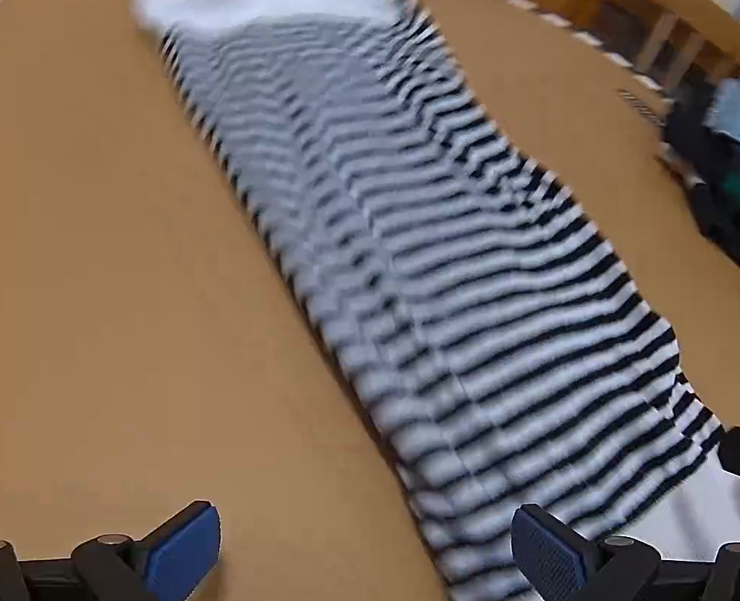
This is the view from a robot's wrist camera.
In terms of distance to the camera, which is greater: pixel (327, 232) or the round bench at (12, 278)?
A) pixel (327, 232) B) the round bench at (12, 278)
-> A
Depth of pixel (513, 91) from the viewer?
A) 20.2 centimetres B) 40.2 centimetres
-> B
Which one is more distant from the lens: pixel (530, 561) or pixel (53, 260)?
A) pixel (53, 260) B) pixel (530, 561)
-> A
